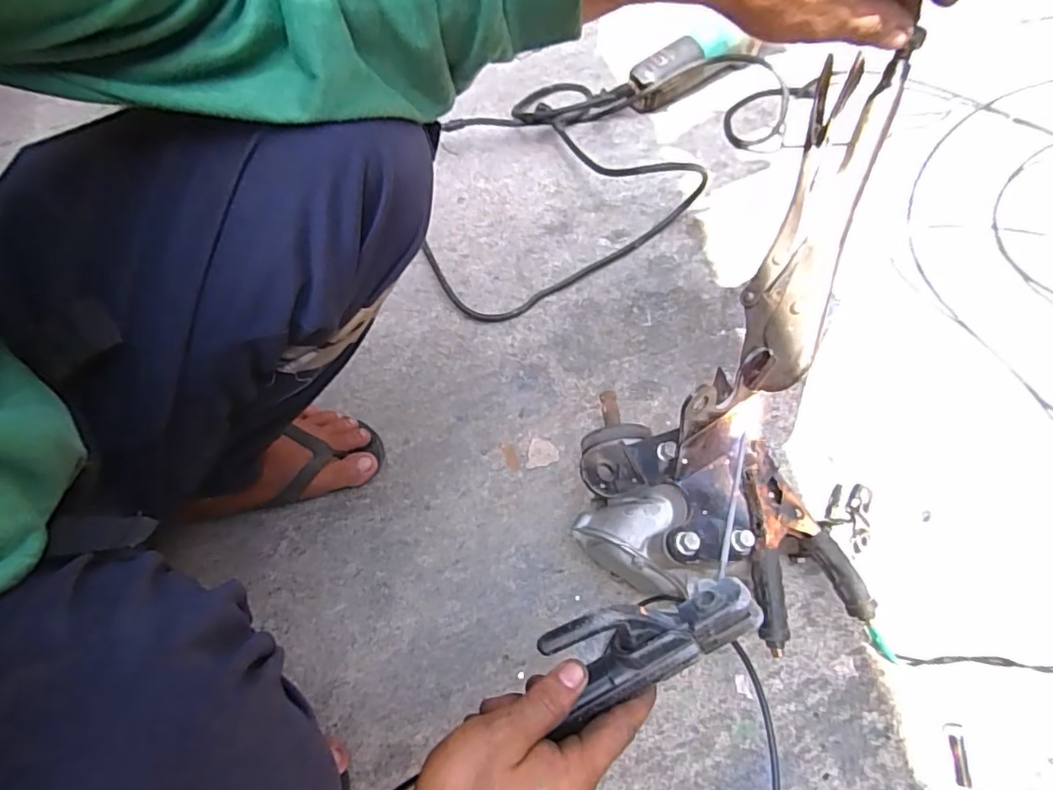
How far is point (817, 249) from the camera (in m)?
0.381
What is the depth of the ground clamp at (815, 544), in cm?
46.9
